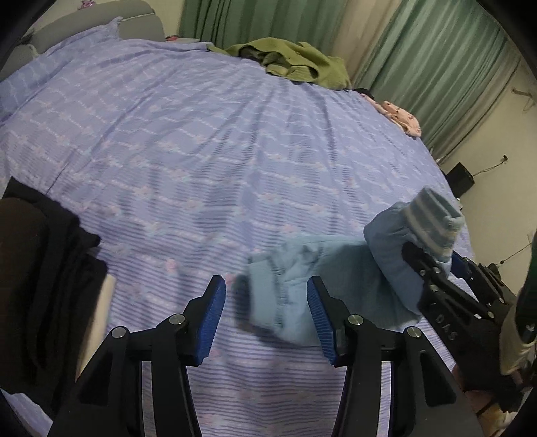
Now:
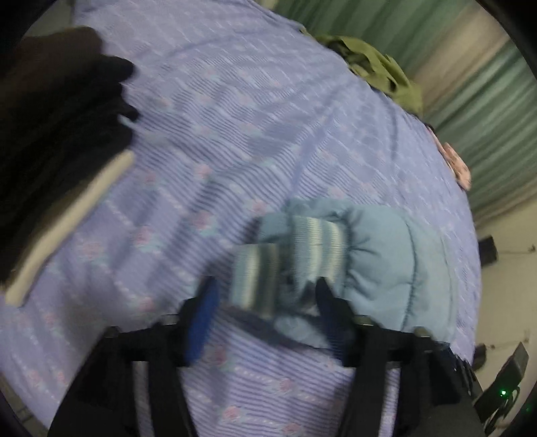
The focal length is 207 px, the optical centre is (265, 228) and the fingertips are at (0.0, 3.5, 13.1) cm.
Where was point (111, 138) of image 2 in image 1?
[92, 276]
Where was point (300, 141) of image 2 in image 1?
[238, 201]
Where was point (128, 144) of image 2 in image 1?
[106, 271]
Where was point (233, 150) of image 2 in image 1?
[187, 237]
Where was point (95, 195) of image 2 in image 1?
[103, 319]
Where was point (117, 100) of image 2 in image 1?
[81, 240]
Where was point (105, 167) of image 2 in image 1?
[98, 295]
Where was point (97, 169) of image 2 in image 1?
[95, 302]
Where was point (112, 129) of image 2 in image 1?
[90, 269]
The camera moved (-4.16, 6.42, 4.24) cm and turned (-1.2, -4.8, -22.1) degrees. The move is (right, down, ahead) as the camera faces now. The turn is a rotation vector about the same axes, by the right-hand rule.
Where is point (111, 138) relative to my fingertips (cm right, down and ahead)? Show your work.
Same point in image 1: (92, 276)
Lens distortion: too large to triangulate
Estimated depth ~ 15.3 cm
Right of the camera ~ -15.7 cm
Down from the camera ~ -9.2 cm
Offset = (right, down, depth) - fingertips = (-15.7, -9.2, 15.3) - (0.0, 3.5, 13.1) = (-15.7, -12.7, 2.2) cm
If I closed now, would that point be between the fingertips? no
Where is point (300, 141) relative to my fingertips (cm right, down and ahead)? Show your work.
Same point in image 1: (238, 201)
Lens distortion: too large to triangulate
Estimated depth ~ 26.5 cm
Right of the camera ~ 4.8 cm
Down from the camera ~ -12.0 cm
Offset = (right, down, depth) - fingertips = (4.8, -12.0, 26.5) - (0.0, 3.5, 13.1) = (4.8, -15.5, 13.4) cm
If I closed now, would that point be between the fingertips? no
